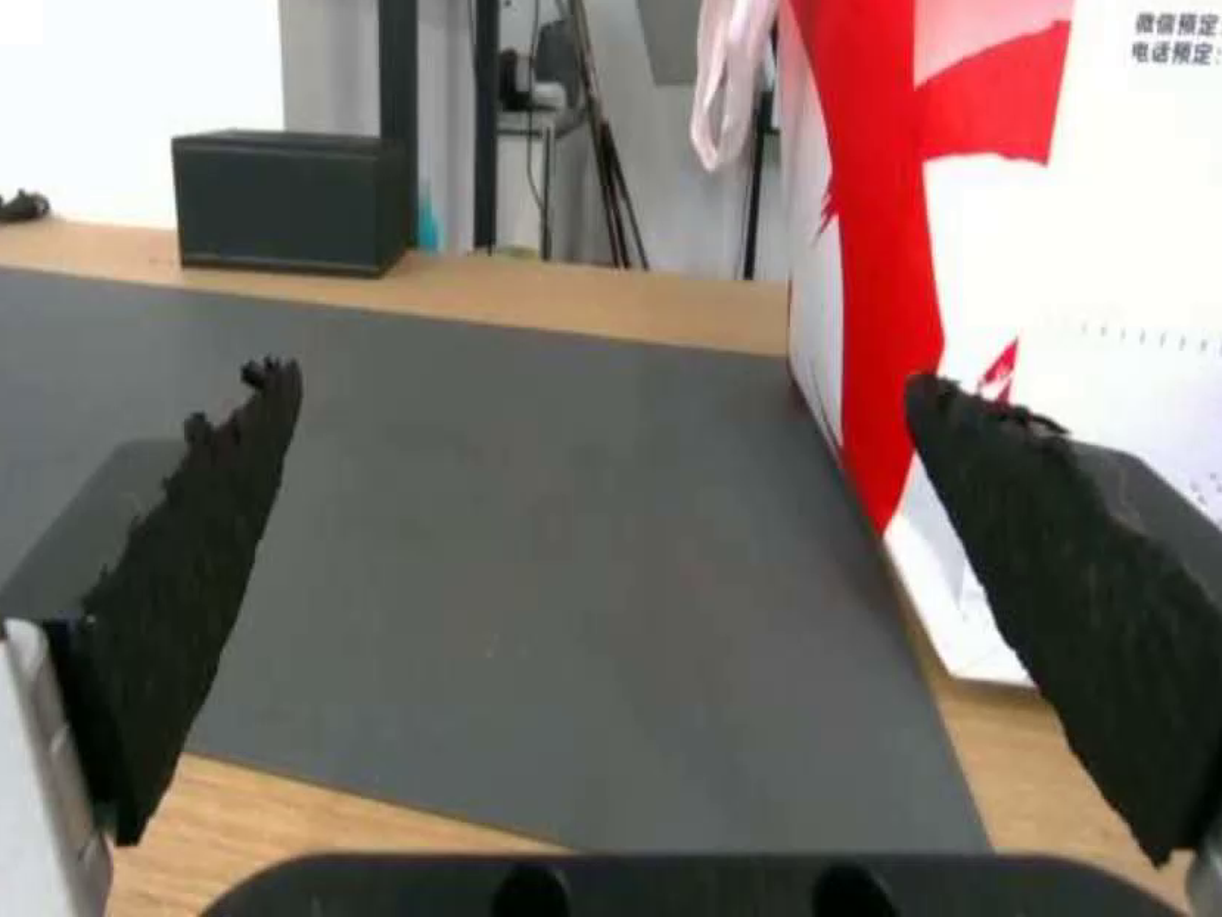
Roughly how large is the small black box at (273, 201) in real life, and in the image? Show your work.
True size ≈ 22.3 cm
Edge pixels: (176, 196), (411, 209)
Size in the image = sqrt((411 - 176)^2 + (209 - 196)^2) = 235 px
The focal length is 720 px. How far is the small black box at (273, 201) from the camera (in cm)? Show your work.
Depth = focal length * true size / size in the image = 720 * 22.3 / 235 = 68.3 cm
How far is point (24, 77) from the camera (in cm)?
84.6
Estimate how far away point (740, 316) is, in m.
0.629
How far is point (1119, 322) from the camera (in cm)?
20.2
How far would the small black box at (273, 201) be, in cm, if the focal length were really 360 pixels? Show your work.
Depth = focal length * true size / size in the image = 360 * 22.3 / 235 = 34.2 cm
